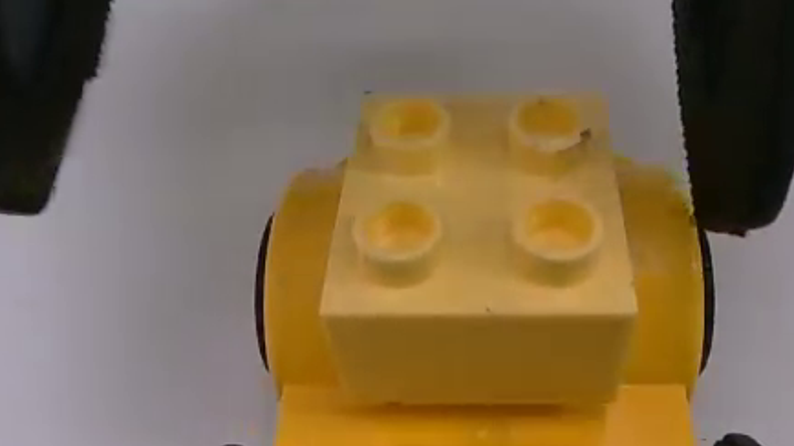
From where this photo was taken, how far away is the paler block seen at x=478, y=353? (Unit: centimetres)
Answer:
8 centimetres.
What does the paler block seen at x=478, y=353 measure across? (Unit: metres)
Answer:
0.03 metres.
